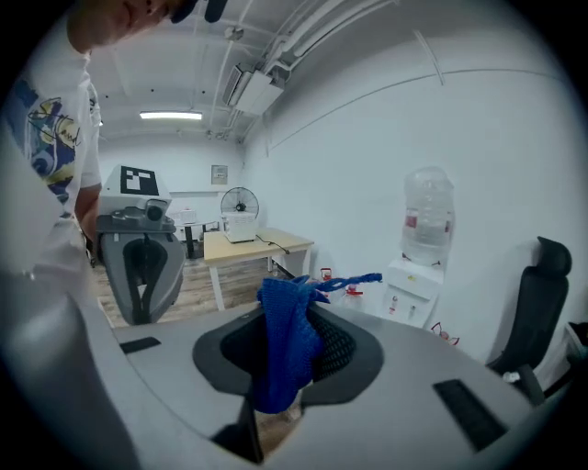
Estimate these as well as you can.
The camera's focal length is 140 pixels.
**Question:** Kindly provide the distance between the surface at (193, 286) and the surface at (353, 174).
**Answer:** 2.41 metres.

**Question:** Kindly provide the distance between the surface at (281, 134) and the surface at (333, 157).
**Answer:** 1.34 metres.

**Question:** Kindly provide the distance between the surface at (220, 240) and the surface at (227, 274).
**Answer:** 1.08 metres.

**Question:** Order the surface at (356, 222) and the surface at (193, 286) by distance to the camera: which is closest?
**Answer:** The surface at (356, 222).

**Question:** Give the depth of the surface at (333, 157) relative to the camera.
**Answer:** 1.27 metres.

